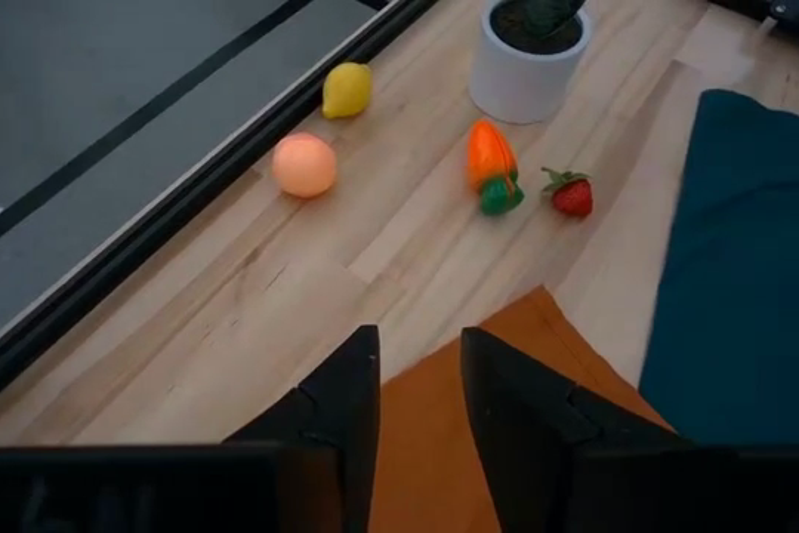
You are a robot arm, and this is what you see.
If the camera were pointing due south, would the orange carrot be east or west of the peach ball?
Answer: west
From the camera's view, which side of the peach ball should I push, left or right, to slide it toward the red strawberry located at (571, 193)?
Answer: left
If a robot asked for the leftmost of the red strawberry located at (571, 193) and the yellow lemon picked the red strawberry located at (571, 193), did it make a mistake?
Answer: yes
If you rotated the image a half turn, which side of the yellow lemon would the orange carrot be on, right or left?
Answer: left
